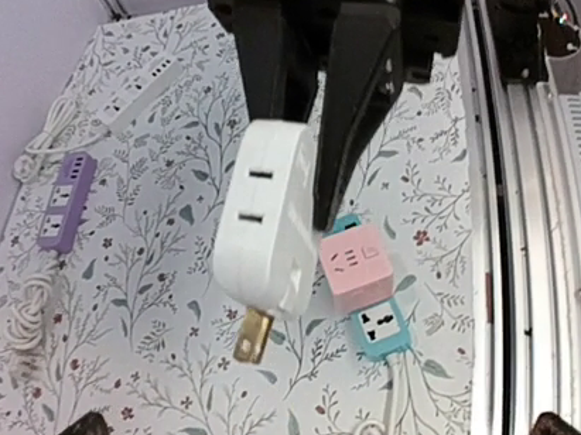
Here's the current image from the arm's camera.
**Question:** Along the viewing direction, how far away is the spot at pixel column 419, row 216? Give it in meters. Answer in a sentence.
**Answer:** The spot at pixel column 419, row 216 lies at roughly 0.541 m from the camera.

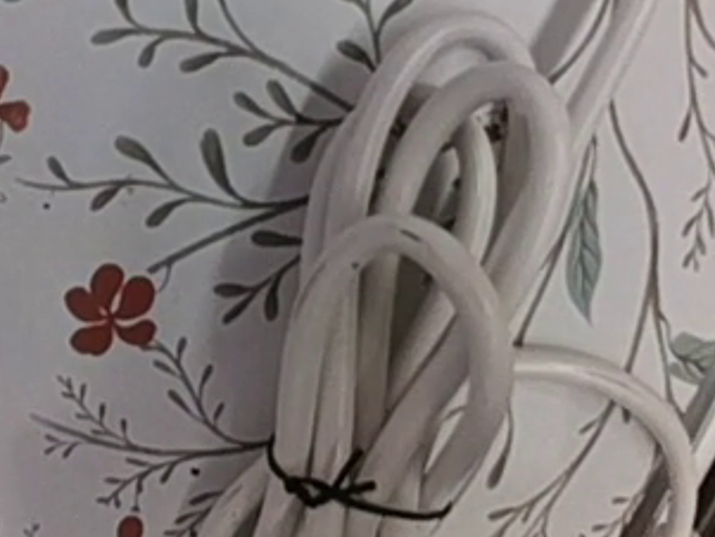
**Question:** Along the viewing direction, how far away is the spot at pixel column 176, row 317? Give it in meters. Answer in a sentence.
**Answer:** The spot at pixel column 176, row 317 lies at roughly 0.158 m from the camera.

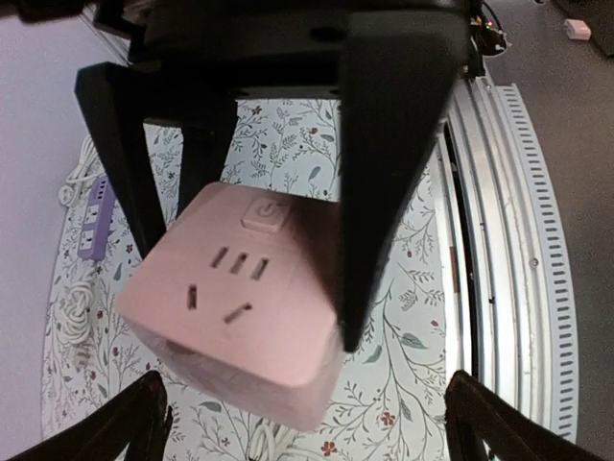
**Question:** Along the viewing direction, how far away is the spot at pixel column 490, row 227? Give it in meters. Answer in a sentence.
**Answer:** The spot at pixel column 490, row 227 lies at roughly 0.358 m from the camera.

